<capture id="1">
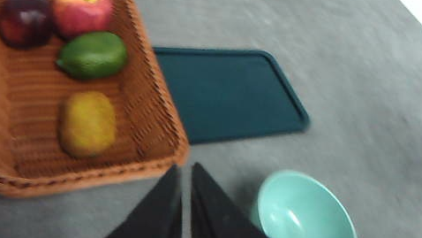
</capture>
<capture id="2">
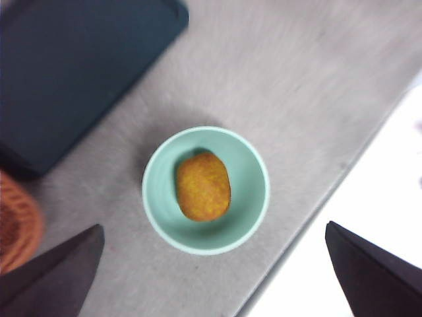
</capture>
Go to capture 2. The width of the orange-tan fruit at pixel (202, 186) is 2.2 in.
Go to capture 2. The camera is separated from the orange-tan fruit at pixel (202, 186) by 11.7 in.
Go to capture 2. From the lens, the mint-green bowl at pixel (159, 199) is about 12.1 in away.
